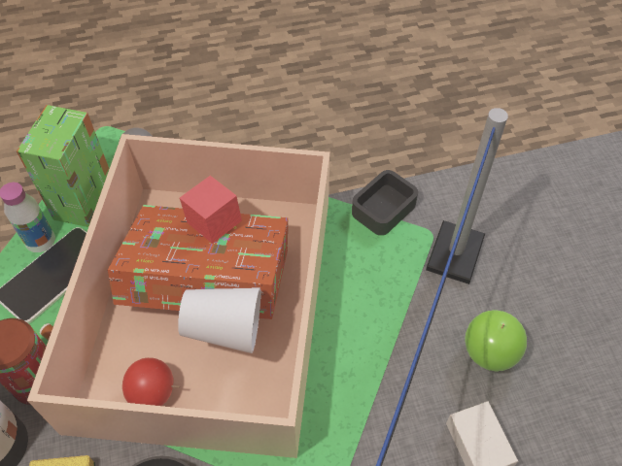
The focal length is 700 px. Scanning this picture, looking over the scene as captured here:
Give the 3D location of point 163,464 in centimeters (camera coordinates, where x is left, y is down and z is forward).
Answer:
(17.7, 28.0, 84.8)

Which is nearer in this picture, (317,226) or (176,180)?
(317,226)

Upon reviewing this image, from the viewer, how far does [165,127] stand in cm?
225.3

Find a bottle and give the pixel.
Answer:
(26, 217)

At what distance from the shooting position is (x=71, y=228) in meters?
1.07

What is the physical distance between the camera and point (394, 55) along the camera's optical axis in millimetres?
2441

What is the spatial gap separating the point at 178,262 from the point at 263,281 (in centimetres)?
11.7

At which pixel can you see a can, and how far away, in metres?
(12, 355), 0.819 metres

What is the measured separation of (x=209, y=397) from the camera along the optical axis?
91.2cm

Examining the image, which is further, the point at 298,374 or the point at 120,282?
the point at 120,282

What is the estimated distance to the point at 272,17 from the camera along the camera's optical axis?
2554 millimetres

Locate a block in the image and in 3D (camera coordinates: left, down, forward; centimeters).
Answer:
(211, 209), at (13.0, -3.1, 91.5)

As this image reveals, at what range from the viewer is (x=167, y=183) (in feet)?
3.56

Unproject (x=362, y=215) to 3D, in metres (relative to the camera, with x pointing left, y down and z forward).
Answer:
(-0.077, -0.027, 1.051)

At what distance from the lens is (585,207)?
108.7 cm

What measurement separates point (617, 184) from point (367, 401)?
557mm

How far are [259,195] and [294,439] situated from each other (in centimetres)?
41.0

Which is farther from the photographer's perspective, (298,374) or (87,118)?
(87,118)

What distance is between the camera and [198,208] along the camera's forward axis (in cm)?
91.7

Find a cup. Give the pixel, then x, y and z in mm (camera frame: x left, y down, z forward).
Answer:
[221, 316], at (107, 100, 832)

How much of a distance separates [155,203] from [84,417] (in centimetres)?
37.4
